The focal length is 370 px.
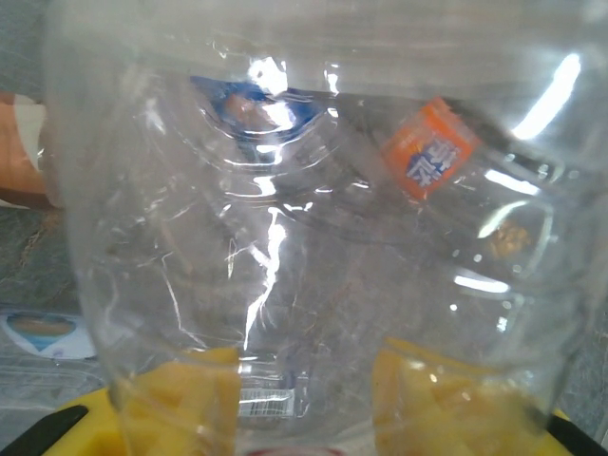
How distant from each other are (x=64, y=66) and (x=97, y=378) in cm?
19.1

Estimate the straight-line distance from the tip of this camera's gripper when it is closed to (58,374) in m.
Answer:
0.158

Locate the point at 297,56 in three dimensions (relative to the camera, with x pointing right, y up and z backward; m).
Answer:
(-0.001, 0.113, -0.244)

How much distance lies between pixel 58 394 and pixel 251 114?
184 mm

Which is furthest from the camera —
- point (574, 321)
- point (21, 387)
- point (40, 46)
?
point (574, 321)

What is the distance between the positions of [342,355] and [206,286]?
9.9 cm

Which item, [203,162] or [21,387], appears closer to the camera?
[21,387]

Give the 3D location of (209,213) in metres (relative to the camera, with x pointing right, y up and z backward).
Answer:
(-0.054, 0.009, -0.226)

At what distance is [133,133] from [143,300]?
3.84 inches

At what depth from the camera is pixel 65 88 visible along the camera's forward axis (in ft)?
0.750

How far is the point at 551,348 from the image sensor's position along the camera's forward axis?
1.003ft

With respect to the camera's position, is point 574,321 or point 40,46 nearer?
point 40,46

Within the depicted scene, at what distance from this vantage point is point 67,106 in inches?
8.80

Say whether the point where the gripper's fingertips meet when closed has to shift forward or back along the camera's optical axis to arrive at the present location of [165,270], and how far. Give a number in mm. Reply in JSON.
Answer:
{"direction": "forward", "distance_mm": 118}

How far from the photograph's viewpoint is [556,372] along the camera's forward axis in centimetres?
30.4

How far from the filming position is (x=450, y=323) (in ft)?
0.907

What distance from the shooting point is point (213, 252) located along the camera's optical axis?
22.1cm

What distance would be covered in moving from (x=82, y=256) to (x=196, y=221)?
6.5 cm

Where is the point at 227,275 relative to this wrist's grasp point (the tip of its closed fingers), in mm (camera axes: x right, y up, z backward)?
(-44, 7, -128)

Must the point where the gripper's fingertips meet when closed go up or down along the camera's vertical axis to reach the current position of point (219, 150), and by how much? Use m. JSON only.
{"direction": "up", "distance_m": 0.083}

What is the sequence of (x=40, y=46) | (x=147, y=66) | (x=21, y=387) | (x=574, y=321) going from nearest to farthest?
(x=21, y=387)
(x=147, y=66)
(x=40, y=46)
(x=574, y=321)

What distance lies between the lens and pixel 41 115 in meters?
0.165

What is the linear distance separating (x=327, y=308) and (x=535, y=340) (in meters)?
0.185

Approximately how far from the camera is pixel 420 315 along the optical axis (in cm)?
27.0

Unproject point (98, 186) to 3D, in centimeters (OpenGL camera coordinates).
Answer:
(-11.5, 2.4, -21.2)

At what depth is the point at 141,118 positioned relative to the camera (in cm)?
22.2

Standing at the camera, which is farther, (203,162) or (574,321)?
(574,321)
